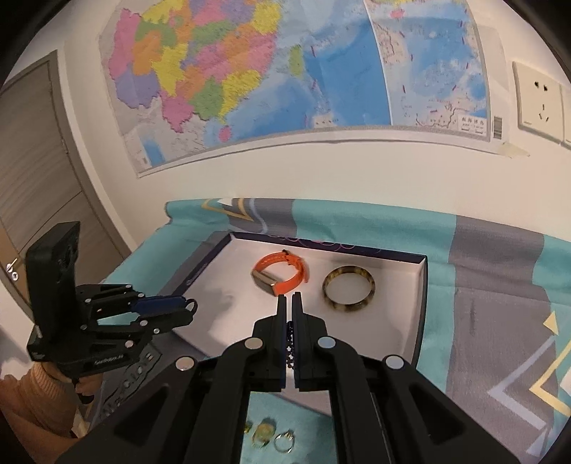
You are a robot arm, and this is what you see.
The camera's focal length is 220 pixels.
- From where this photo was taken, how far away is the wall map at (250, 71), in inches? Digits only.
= 9.6
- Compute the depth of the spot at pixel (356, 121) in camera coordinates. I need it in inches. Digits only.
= 9.3
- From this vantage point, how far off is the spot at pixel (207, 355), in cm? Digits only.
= 21.9
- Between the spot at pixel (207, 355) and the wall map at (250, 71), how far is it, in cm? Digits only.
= 38.7
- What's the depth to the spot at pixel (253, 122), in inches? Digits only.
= 12.0
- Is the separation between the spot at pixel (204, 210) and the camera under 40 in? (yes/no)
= Yes.
